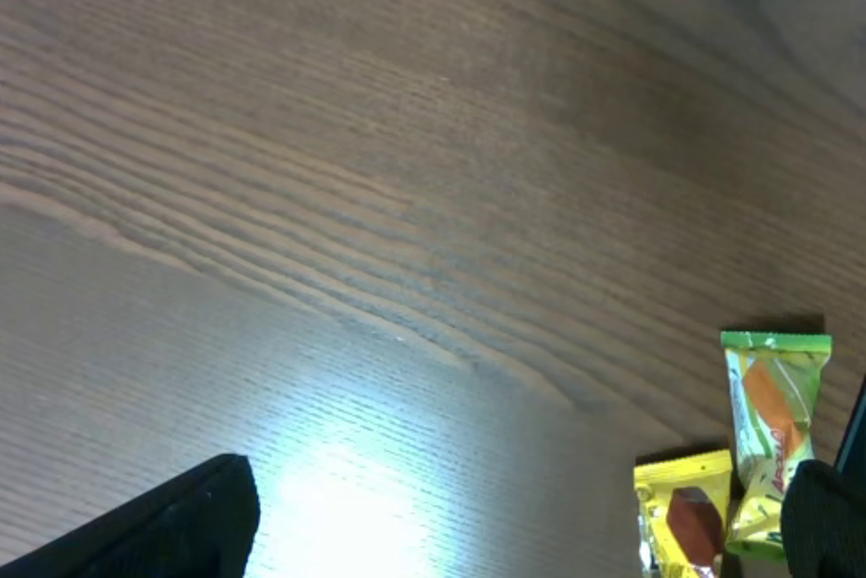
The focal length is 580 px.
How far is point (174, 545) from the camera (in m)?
0.074
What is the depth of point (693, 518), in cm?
30.2
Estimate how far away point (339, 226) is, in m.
0.312
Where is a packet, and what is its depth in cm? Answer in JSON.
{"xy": [778, 362], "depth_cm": 30.8}
